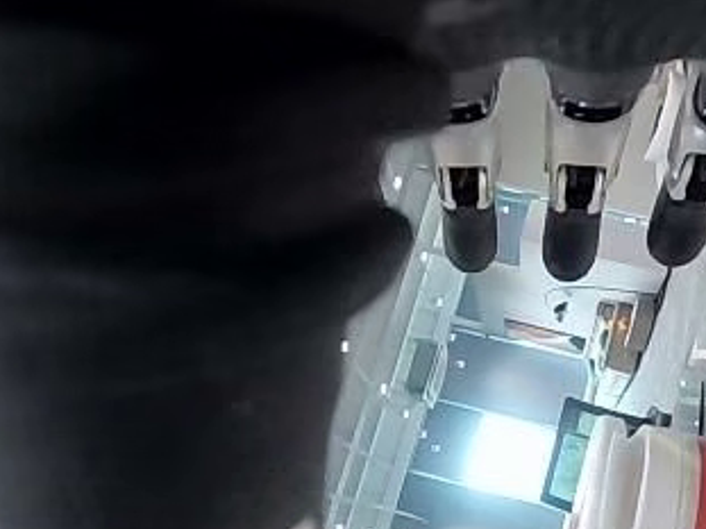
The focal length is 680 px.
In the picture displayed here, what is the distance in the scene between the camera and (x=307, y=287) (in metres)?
0.058

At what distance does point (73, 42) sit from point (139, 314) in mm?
18

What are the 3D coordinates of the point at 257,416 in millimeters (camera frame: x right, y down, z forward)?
(-8, 13, 59)

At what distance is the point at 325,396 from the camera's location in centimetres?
6.4

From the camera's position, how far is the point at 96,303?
5.4cm

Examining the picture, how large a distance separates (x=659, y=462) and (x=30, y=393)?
0.091 m

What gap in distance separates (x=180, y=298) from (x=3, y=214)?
1.2 centimetres

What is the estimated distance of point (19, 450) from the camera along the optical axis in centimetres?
5.7

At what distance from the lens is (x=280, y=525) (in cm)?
6.3

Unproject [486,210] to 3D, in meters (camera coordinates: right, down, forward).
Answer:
(0.035, -0.014, 0.180)

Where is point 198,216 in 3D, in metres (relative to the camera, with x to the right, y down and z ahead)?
(-0.011, -0.003, 0.054)

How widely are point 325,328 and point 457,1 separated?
3.0 centimetres

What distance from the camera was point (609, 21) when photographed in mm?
80

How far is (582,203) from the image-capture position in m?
0.170

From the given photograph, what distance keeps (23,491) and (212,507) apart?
1.4 cm

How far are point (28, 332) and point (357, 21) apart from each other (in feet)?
0.107

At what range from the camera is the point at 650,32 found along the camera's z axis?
8.1 cm

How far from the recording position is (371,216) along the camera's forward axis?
61 mm
